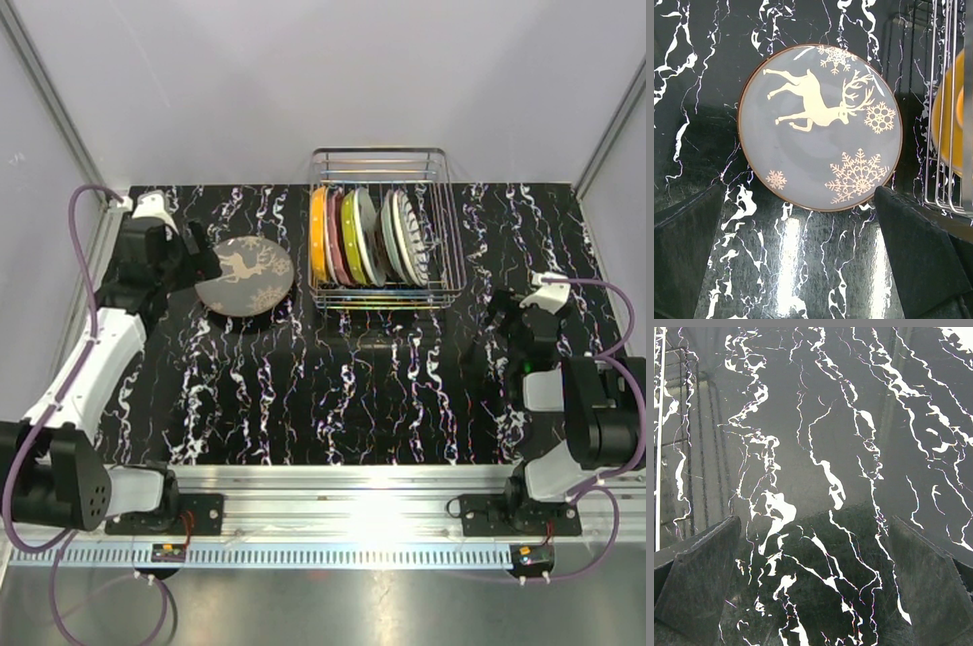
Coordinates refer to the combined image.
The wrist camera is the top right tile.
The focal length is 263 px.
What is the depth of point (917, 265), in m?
0.098
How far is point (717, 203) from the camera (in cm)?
14.2
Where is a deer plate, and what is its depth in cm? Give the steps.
Location: (820, 127)
Opposite edges: (819, 44), (819, 210)
Apparent span = 210 - 44 = 166 px
Physical span ~ 21.1 cm
Depth = focal length * physical span / apparent span = 263 * 21.1 / 166 = 33.4 cm
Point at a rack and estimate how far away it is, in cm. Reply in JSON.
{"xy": [969, 104], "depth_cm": 28.9}
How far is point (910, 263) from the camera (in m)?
0.104
